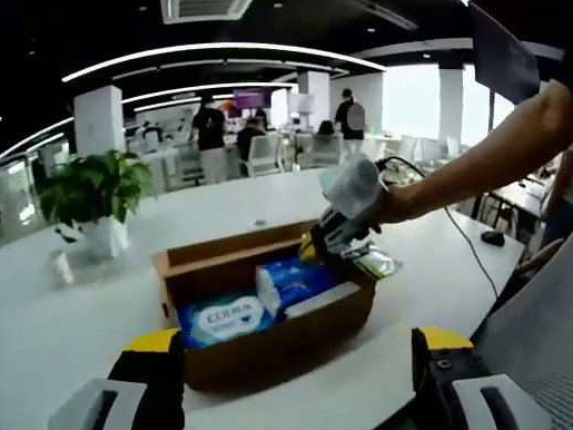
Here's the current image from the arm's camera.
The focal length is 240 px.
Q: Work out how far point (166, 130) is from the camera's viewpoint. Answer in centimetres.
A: 562.6 cm
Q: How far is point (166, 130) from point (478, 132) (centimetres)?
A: 751.9 cm
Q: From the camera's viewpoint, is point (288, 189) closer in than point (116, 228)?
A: No
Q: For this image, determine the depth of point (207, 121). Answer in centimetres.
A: 268.3 cm
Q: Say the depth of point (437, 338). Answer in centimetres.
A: 7.8 cm
